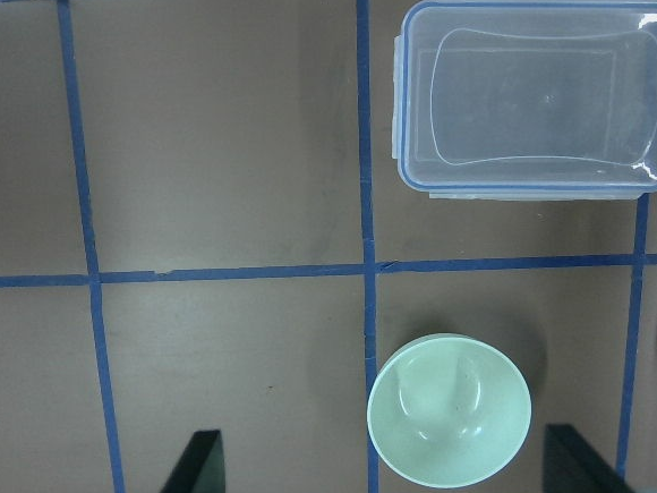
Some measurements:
depth from camera for the surface at (0,338)
No need to be exact.
49 cm
Depth of the surface at (6,92) from the viewer? No need to be exact.
45 cm
Okay, the surface at (15,268) versus the surface at (581,122): which one's closer to the camera?
the surface at (581,122)
distance camera the surface at (392,377)
No need to be exact.
46 cm
Checking: how far is the surface at (358,183) from my camera right now? No need to be exact.
45 cm
What's the distance to the surface at (86,8) from the camera position? No need to be exact.
43 cm
The surface at (358,183) and the surface at (15,268): distance? No need to be exact.
31 cm
